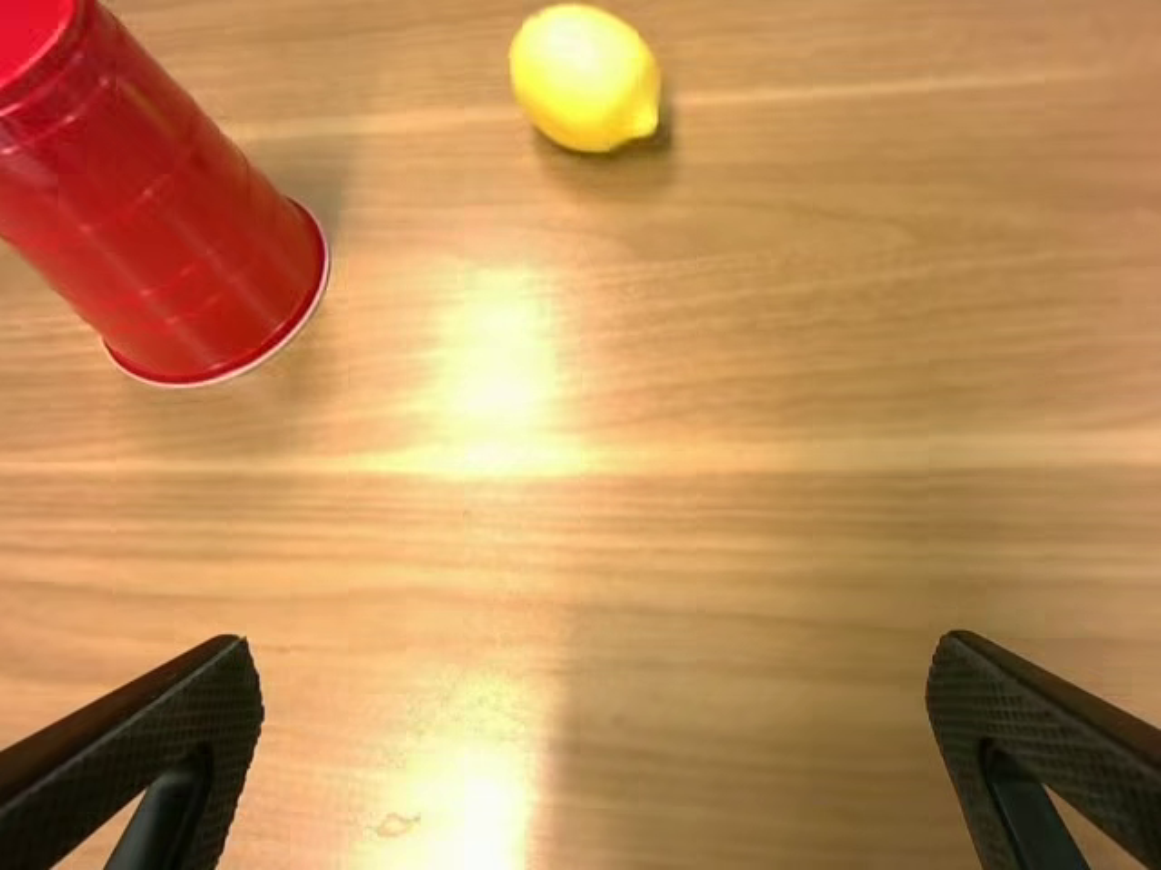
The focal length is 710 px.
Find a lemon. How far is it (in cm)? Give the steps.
Position in the image: (585, 77)
Endpoints: (510, 78), (661, 78)
Size in the image = 661 - 510 = 151 px
Real size ≈ 5.8 cm
Depth = focal length · real size / size in the image = 710 · 5.8 / 151 = 27.3 cm
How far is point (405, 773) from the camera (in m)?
0.21
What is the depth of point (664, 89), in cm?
30.4
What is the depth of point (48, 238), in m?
0.21
